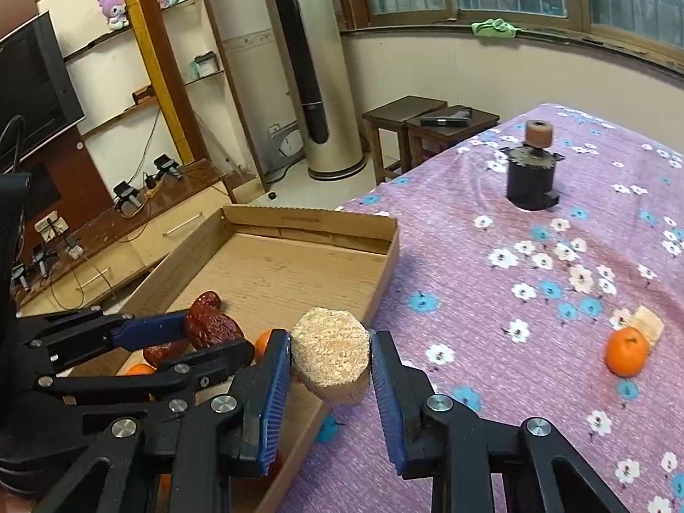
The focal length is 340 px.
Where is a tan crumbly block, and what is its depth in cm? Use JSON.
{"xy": [331, 355], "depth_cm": 11.8}
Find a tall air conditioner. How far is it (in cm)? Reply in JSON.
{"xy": [303, 39], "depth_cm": 151.7}
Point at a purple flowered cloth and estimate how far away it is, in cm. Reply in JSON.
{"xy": [539, 313], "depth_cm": 23.1}
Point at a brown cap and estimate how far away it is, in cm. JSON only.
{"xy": [539, 134], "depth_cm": 28.9}
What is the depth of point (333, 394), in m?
0.12
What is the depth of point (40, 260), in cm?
130.7
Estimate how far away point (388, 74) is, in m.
1.70
